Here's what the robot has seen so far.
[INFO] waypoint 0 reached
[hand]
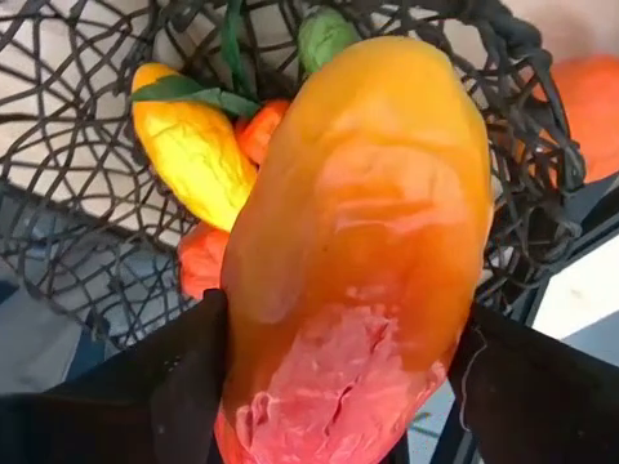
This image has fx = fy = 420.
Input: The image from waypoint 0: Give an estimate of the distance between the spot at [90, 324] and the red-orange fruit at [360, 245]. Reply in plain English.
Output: Straight-line distance, the spot at [90, 324] to the red-orange fruit at [360, 245]: 0.293 metres.
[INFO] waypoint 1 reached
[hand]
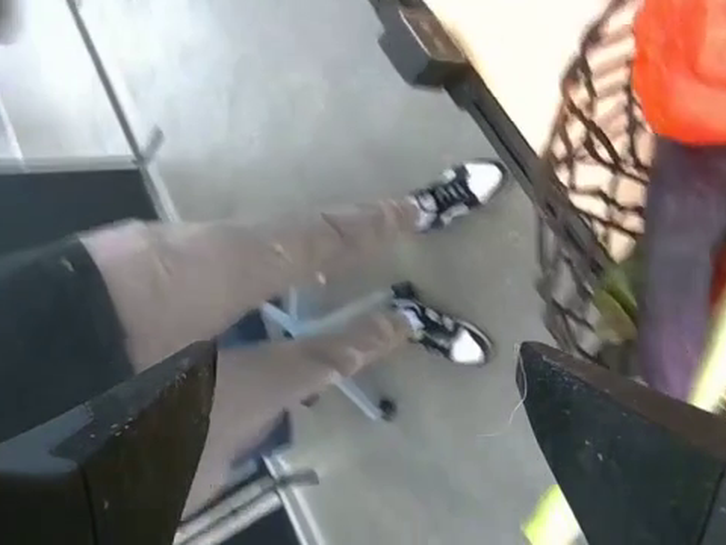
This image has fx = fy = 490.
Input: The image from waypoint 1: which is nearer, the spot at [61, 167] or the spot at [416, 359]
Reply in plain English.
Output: In the depth comparison of the spot at [61, 167] and the spot at [416, 359], the closer one is the spot at [416, 359].
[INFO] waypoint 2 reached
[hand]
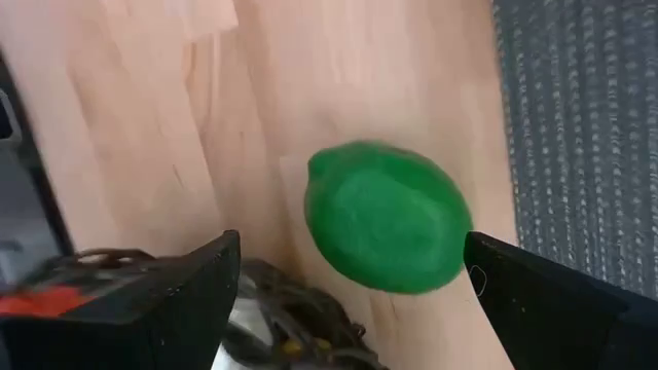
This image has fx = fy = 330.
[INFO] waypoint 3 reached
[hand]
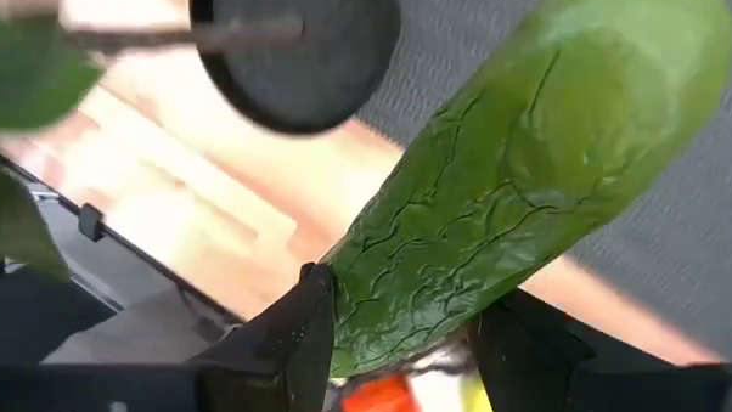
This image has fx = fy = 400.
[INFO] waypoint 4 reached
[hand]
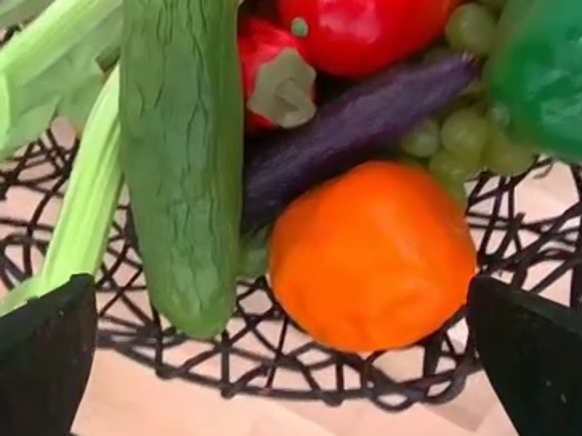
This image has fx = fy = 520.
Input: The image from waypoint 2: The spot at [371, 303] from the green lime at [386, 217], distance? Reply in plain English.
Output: The green lime at [386, 217] lies at a distance from the spot at [371, 303] of about 0.095 metres.
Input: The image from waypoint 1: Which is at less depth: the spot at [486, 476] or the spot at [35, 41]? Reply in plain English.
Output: Of the spot at [35, 41] and the spot at [486, 476], the one nearer the lens is the spot at [486, 476].
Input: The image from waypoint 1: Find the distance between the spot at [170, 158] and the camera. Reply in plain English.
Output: The spot at [170, 158] appears at a camera distance of 2.145 metres.
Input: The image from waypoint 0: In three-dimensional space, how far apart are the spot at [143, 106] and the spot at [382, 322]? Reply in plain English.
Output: The real-world distance between the spot at [143, 106] and the spot at [382, 322] is approximately 0.204 metres.
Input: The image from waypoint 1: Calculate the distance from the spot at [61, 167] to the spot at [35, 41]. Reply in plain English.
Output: distance from the spot at [61, 167] to the spot at [35, 41] is roughly 1.528 metres
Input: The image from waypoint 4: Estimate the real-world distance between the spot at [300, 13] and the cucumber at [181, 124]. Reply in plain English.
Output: The Euclidean distance from the spot at [300, 13] to the cucumber at [181, 124] measures 0.060 metres.
